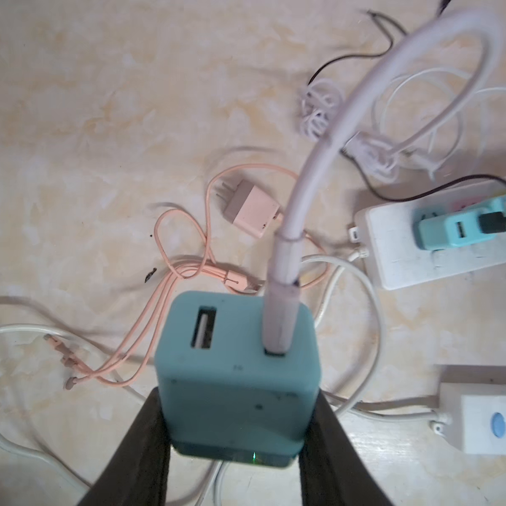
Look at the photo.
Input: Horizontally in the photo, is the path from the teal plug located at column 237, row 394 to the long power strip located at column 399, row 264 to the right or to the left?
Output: Right
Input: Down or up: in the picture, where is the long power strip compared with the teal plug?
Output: Up
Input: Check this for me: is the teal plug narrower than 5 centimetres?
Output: Yes
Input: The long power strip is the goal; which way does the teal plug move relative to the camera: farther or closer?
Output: Farther
